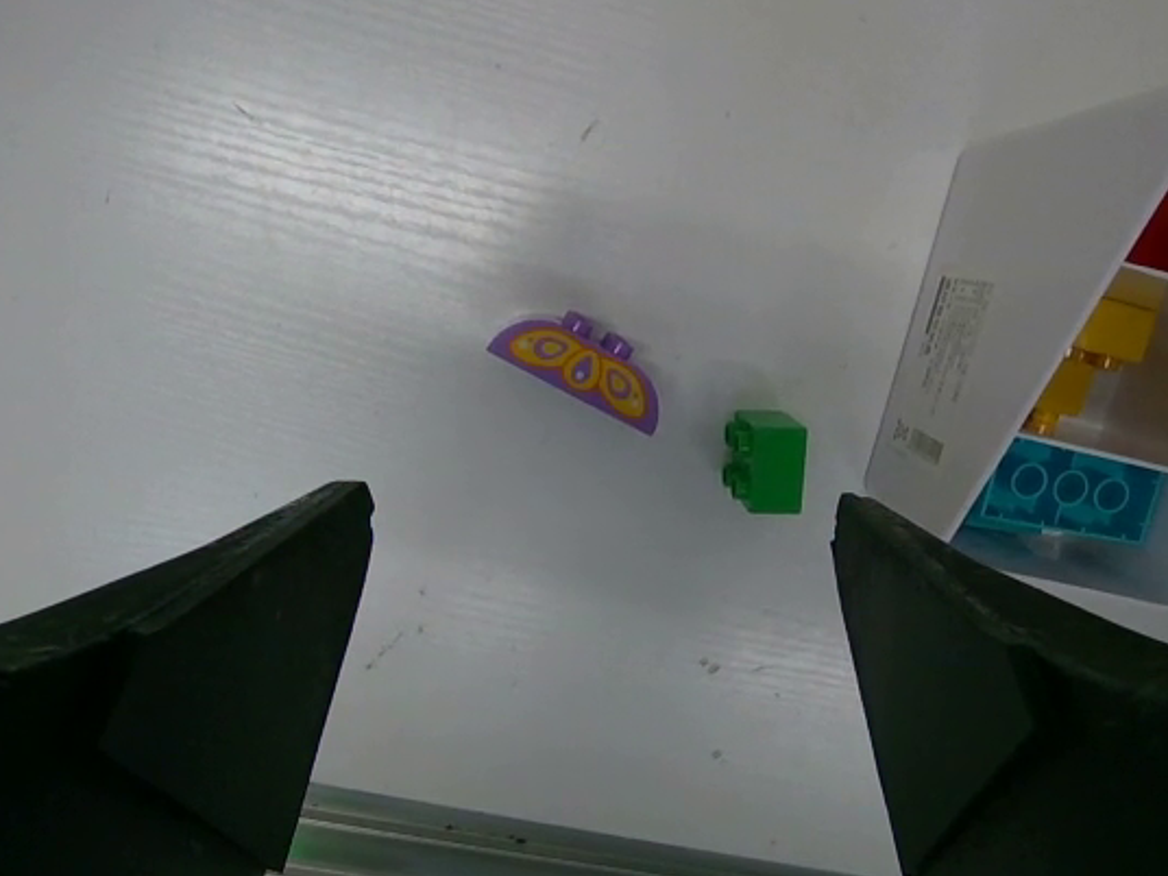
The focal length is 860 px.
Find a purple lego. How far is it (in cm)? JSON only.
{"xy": [556, 351], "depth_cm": 28.5}
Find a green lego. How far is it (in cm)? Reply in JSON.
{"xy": [765, 471], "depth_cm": 30.1}
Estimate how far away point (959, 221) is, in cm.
30.5
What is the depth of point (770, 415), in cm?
32.1
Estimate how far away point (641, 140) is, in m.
0.30
